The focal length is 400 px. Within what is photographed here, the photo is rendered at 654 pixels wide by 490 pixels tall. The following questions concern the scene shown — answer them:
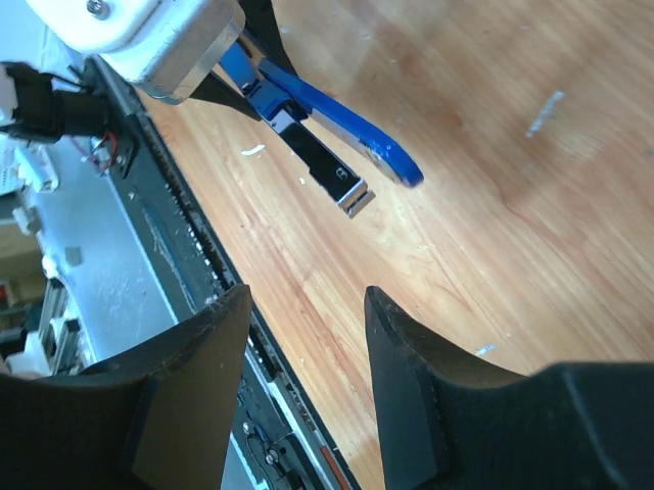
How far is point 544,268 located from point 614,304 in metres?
0.037

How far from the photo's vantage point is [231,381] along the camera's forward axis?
0.390 feet

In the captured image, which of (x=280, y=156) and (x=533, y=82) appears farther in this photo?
(x=280, y=156)

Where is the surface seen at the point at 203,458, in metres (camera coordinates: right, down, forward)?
(-0.028, 0.051, 0.093)

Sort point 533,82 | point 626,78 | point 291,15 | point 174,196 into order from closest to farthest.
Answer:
point 626,78 → point 533,82 → point 291,15 → point 174,196

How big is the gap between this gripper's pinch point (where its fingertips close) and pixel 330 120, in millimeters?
104

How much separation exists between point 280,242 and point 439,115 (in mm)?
182

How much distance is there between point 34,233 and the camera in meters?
0.936

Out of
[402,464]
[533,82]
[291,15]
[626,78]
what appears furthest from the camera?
[291,15]

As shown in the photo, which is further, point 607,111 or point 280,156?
point 280,156

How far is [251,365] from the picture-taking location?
0.428m

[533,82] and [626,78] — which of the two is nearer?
[626,78]

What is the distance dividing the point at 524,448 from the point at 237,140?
38.6 cm

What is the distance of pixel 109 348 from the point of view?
71.8 centimetres

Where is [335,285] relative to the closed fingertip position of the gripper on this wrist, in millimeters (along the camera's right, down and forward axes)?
(16, 16, 181)

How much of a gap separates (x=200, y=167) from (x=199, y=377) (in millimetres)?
386

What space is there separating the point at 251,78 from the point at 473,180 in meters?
0.157

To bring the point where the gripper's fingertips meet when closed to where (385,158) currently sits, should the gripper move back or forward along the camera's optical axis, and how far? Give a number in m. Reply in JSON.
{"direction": "forward", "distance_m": 0.029}

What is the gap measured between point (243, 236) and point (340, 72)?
0.188 metres

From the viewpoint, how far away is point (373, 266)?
11.86 inches

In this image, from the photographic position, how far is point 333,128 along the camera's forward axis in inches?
8.62

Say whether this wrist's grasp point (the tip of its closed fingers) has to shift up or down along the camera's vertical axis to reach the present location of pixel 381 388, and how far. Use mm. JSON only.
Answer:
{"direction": "down", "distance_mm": 21}

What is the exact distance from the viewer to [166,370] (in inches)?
2.89

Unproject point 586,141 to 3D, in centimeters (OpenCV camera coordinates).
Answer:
(13.4, -5.2, 20.1)

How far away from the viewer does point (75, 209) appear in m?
0.750

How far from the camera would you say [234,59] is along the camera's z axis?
281mm

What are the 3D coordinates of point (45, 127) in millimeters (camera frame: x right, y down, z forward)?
(-353, -146, 498)
